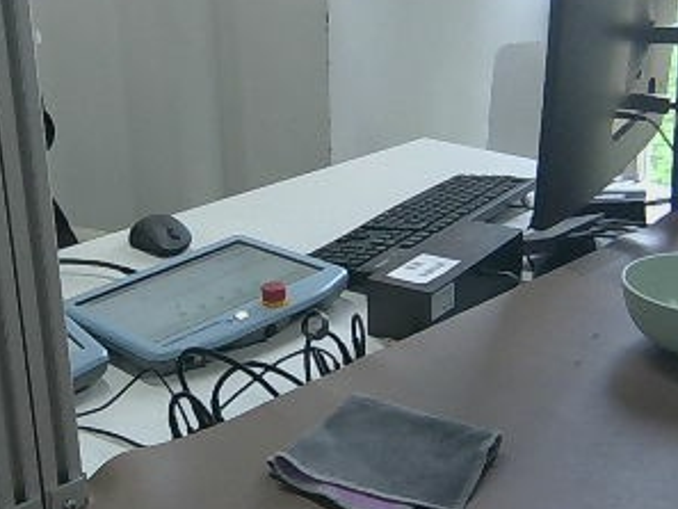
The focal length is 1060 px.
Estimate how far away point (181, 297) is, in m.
1.255
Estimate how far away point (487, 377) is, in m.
0.864
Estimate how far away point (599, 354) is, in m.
0.891
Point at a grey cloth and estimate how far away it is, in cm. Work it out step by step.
Location: (391, 464)
Opposite edges: (295, 441), (473, 490)
Apparent span = sqrt((473 - 295)^2 + (490 - 441)^2) = 185 px
Real span: about 12.9 cm
Depth = focal length * real span / apparent span = 1060 * 12.9 / 185 = 73.9 cm
